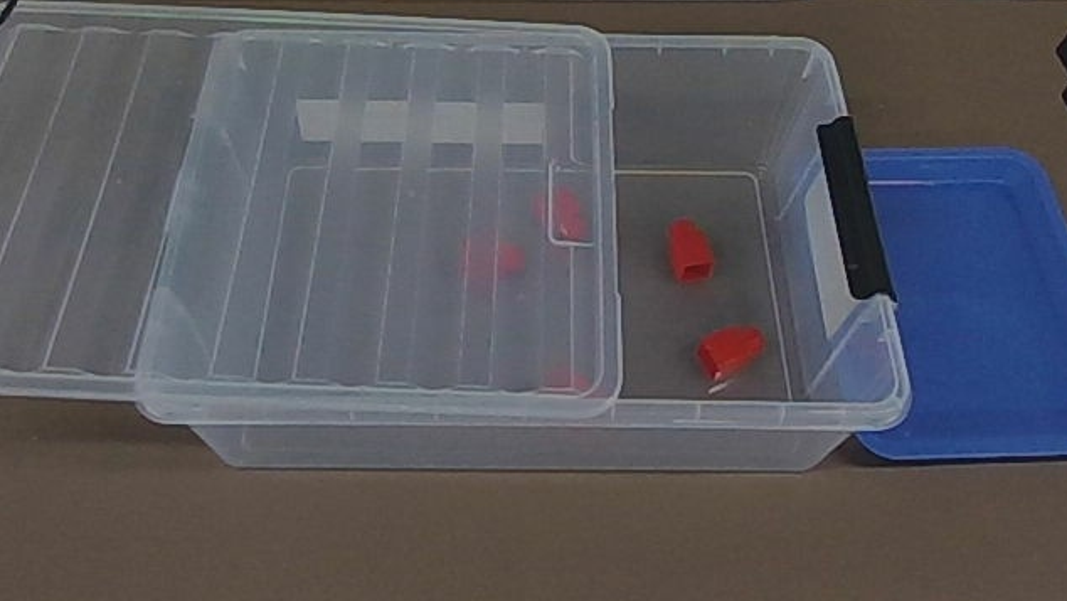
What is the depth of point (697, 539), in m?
0.876
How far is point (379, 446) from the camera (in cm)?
91.5
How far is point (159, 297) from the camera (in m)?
0.797
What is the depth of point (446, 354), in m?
0.777
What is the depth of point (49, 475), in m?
0.898
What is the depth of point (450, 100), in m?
0.918
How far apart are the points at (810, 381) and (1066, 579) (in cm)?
25.6
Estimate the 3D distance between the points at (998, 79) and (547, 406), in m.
0.738
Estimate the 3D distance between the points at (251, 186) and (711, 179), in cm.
48.7
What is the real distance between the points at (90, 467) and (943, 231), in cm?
84.4
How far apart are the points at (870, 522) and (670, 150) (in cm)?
42.5
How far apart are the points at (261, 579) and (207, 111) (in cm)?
39.9
